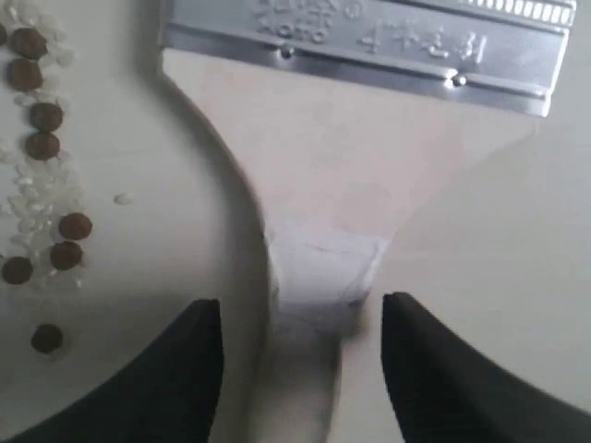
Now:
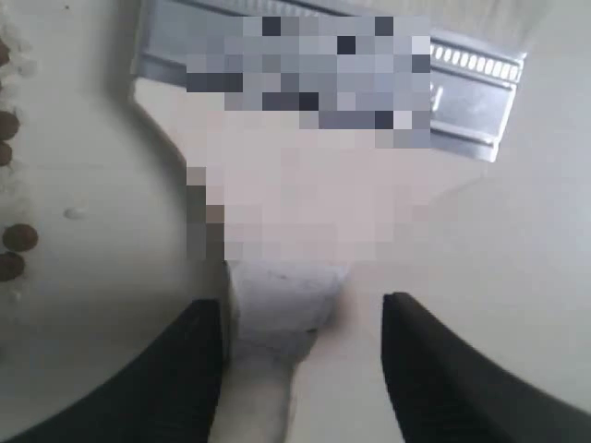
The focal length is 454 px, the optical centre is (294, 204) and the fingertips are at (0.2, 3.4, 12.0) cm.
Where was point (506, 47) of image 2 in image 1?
out of view
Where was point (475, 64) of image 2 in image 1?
[521, 8]
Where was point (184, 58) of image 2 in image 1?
[207, 23]
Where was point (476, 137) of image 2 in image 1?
[526, 90]
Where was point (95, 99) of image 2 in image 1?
[127, 78]
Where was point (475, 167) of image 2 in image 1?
[525, 123]
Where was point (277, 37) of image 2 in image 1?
out of view
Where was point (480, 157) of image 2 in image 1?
[531, 111]
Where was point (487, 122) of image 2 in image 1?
[537, 72]
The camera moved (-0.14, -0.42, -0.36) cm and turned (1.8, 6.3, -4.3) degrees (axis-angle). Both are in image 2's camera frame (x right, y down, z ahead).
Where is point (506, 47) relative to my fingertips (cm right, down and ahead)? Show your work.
In image 1: out of view, so can't triangulate
Depth ≈ 11.4 cm
Right of the camera = (x - centre x) * depth / focal length = (506 - 294) * 11.4 / 454 = 5.3 cm
Down from the camera = (y - centre y) * depth / focal length = (47 - 204) * 11.4 / 454 = -3.9 cm
Offset = (right, down, depth) - fingertips = (5.3, -3.9, 11.4) - (0.2, 3.4, 12.0) = (5.1, -7.3, -0.6) cm
Between the fingers? no
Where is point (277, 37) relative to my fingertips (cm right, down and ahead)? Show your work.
In image 1: out of view, so can't triangulate
Depth ≈ 10.4 cm
Right of the camera = (x - centre x) * depth / focal length = (277 - 294) * 10.4 / 454 = -0.4 cm
Down from the camera = (y - centre y) * depth / focal length = (37 - 204) * 10.4 / 454 = -3.8 cm
Offset = (right, down, depth) - fingertips = (-0.4, -3.8, 10.4) - (0.2, 3.4, 12.0) = (-0.6, -7.2, -1.6) cm
Between the fingers? no
